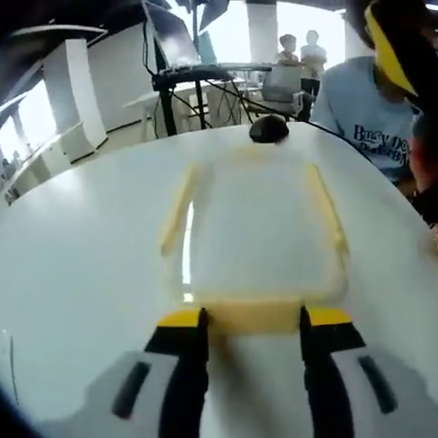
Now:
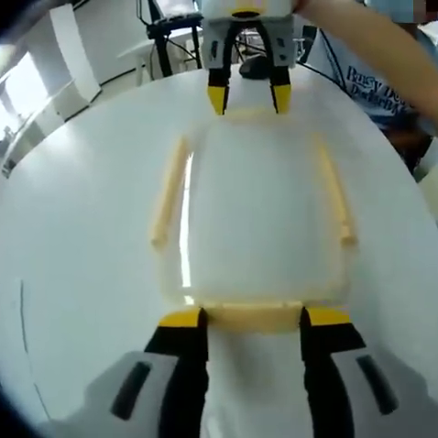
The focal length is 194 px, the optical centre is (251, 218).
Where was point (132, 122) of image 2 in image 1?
[132, 189]
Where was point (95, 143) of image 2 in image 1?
[92, 207]
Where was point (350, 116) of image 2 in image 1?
[373, 184]
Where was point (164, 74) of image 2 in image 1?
[167, 130]
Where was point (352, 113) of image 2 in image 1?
[374, 179]
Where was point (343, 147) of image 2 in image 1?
[374, 226]
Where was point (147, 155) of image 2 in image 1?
[148, 239]
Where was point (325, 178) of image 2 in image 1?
[363, 272]
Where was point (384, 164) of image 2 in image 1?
[414, 238]
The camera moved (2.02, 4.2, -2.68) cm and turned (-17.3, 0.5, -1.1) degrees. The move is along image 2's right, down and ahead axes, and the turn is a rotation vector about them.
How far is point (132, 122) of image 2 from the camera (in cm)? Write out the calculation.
In image 1: (132, 189)
Lens distortion: too large to triangulate
Depth by eye ≈ 23.8 cm
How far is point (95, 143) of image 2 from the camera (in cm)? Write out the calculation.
In image 1: (92, 207)
Lens distortion: too large to triangulate
Depth by eye ≈ 22.5 cm
